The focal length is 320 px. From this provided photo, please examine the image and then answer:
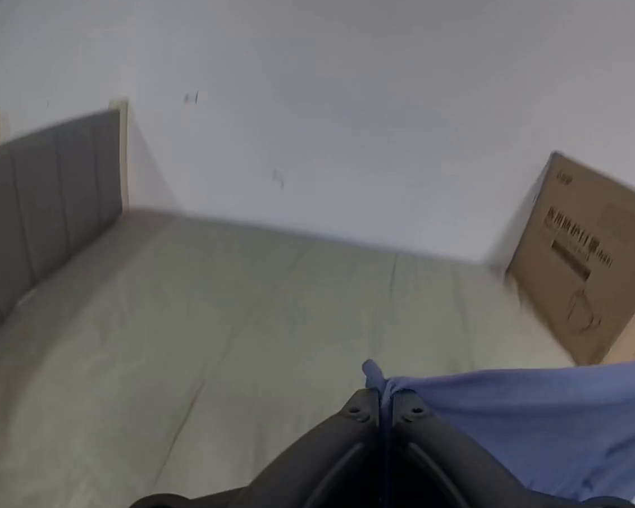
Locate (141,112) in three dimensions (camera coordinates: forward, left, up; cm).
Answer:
(94.9, 63.2, 47.3)

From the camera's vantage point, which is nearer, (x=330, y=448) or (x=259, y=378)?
(x=330, y=448)

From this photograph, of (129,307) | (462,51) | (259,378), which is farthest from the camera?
(462,51)

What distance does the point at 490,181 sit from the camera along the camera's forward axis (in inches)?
38.37

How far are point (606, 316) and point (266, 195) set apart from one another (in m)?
1.094

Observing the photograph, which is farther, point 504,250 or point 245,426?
point 504,250

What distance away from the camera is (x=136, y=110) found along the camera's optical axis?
946mm

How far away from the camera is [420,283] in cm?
92.7

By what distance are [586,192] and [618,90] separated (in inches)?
21.52

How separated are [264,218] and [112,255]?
0.520m

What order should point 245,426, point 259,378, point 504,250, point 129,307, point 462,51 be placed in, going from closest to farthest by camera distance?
1. point 245,426
2. point 259,378
3. point 129,307
4. point 462,51
5. point 504,250

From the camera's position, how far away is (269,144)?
3.233 ft

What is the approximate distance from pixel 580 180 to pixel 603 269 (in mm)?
315

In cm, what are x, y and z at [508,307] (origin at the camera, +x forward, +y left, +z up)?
(85.9, -58.9, -17.3)

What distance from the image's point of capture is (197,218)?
110.2cm

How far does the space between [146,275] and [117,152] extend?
50.4 cm

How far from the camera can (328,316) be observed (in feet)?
2.433

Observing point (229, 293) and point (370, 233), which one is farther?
point (370, 233)

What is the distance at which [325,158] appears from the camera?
0.993 meters

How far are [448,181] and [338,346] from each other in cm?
68.2

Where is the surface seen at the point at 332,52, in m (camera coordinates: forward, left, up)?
(0.835, -0.018, 0.599)

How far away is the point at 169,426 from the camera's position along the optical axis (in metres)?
0.445

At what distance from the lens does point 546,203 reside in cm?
91.7
